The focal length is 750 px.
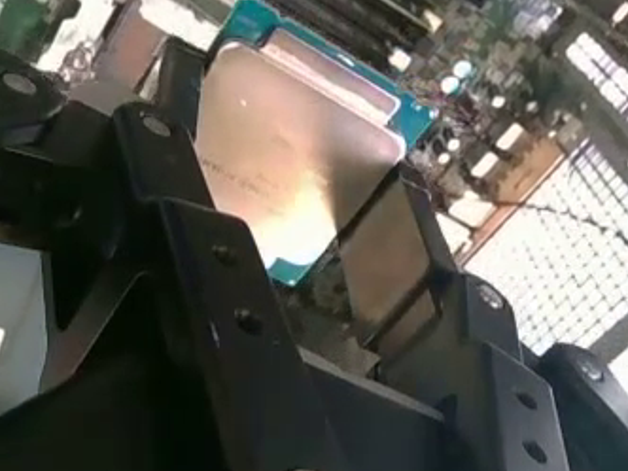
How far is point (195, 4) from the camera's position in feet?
1.034

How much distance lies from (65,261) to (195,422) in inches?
1.70

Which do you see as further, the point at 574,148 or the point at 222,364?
the point at 574,148

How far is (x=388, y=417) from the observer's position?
0.293 ft

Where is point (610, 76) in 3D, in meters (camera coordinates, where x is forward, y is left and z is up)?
(0.297, -0.116, 0.063)

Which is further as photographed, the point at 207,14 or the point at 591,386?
the point at 207,14

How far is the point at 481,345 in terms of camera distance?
10.3cm

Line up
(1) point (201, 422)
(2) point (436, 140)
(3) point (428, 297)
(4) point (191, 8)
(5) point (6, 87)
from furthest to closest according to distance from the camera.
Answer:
(2) point (436, 140) > (4) point (191, 8) > (3) point (428, 297) > (5) point (6, 87) > (1) point (201, 422)

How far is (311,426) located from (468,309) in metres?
0.049

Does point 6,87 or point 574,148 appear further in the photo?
point 574,148

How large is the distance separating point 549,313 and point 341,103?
0.189 meters

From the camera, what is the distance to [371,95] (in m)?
0.142

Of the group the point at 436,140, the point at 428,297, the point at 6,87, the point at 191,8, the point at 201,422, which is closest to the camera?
the point at 201,422

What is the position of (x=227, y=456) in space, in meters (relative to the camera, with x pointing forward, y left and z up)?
(0.065, 0.007, -0.019)

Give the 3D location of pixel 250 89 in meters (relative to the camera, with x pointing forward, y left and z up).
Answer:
(0.136, 0.012, 0.027)

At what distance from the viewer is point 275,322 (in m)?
0.082

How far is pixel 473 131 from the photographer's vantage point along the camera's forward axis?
0.359 metres

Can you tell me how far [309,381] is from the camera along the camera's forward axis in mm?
77

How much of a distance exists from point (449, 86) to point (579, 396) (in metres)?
0.247

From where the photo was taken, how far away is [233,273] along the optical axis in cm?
8.5

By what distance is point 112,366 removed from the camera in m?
0.078

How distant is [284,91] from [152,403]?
7.6cm

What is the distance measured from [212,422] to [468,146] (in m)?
0.312
